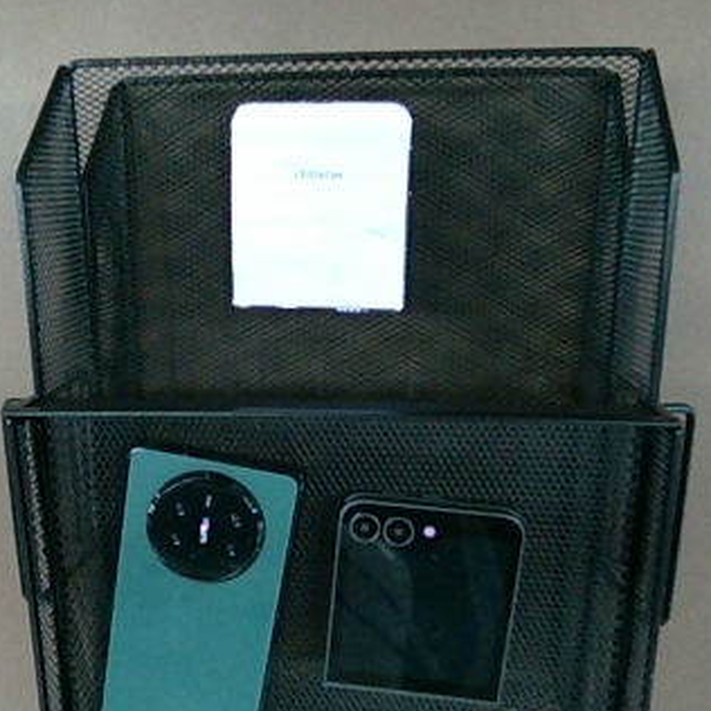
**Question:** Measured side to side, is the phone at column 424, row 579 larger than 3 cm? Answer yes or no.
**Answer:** yes

